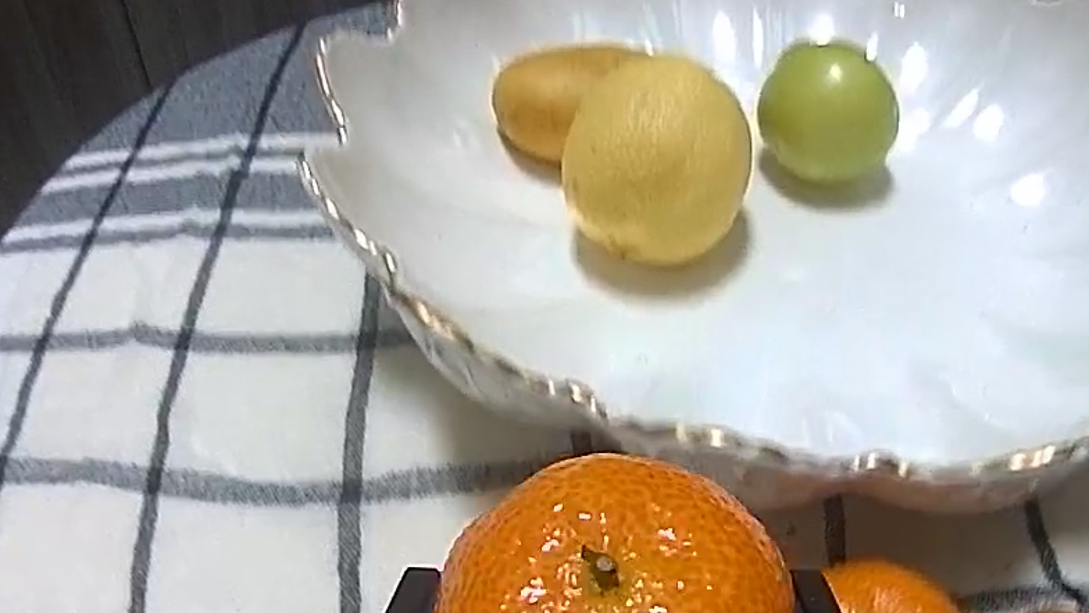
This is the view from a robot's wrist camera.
| the lemon near (656, 164) real width | 5 centimetres. |
| Euclidean the checked cloth near (177, 466)–the white scalloped bowl near (941, 339) | 22 centimetres. |
